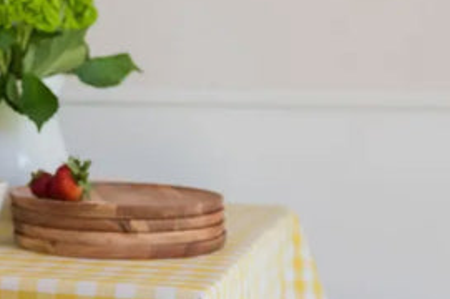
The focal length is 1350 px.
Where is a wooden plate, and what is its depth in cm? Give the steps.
Position in the image: (122, 221)
Edges: (14, 223), (225, 221)
Apparent size = √((225 - 14)² + (223 - 221)²) = 211 px
True size ≈ 24.4 cm
Distance = focal length × true size / apparent size = 1350 × 24.4 / 211 = 156.1 cm
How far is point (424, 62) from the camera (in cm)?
229.6
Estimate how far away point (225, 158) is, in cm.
237.8
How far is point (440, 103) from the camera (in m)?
2.291
